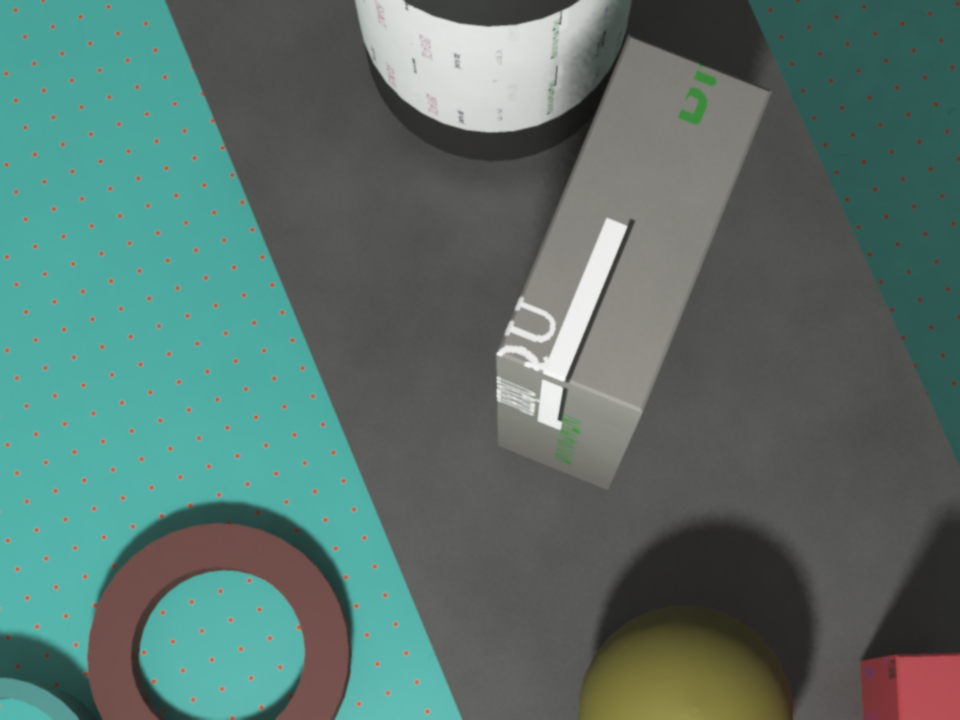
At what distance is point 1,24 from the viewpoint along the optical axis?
43.18 inches

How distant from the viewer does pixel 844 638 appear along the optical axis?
2.524 feet

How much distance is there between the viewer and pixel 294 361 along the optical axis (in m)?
1.07

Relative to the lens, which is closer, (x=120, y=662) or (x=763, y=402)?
(x=763, y=402)

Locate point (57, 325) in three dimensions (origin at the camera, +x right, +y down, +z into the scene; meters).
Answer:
(-0.193, -0.016, 1.075)

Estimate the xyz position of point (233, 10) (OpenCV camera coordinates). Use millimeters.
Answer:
(-84, -120, 804)

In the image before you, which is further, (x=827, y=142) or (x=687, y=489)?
(x=827, y=142)

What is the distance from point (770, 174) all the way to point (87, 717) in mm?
416

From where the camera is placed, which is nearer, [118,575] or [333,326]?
[333,326]

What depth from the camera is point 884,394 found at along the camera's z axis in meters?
0.78

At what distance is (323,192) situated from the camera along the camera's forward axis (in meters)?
0.79

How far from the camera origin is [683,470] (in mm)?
778

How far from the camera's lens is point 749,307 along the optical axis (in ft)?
2.58

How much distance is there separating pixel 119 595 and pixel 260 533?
0.07 m

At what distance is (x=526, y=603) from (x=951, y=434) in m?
0.35

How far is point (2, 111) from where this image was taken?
109.0 cm

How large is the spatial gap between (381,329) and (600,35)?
0.14 metres
